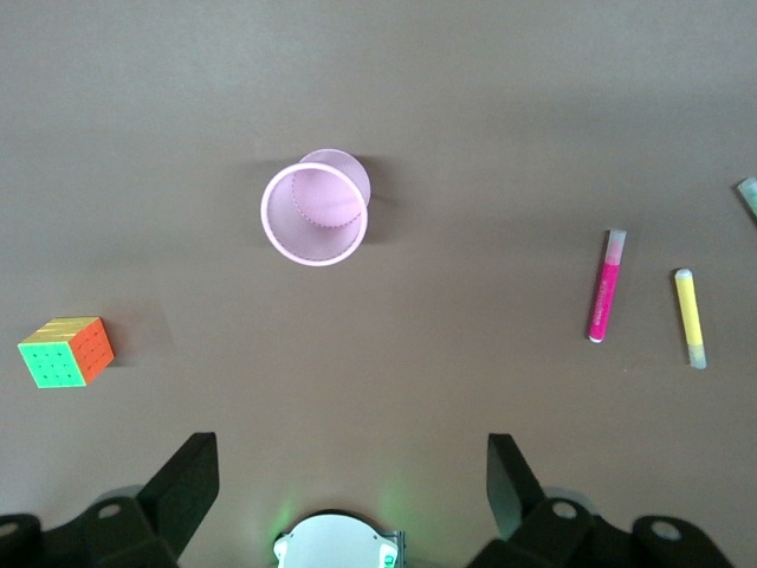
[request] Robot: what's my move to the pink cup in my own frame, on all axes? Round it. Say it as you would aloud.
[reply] left two inches, up five inches, forward thirteen inches
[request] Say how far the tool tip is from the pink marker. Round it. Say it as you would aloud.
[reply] seventeen inches
